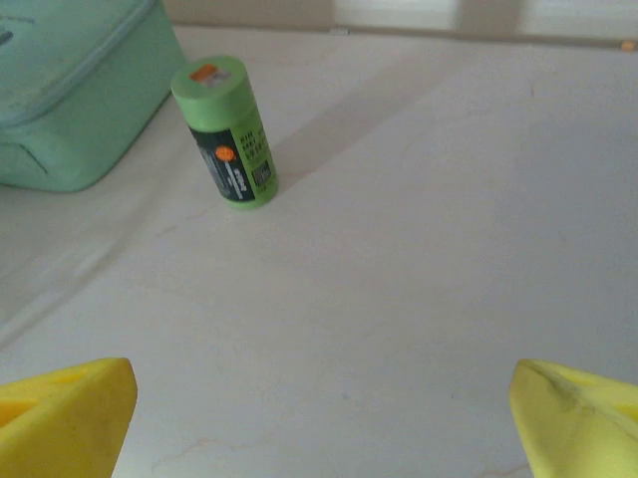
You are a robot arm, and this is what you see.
- Not the length, the width: how wide is the small green bottle, in millimetres?
- It measures about 47 mm.
- What's the physical length of the small green bottle, in millimetres?
- About 114 mm, I think.
- What's the depth of the small green bottle in this frame, in millimetres?
- 260 mm or so.
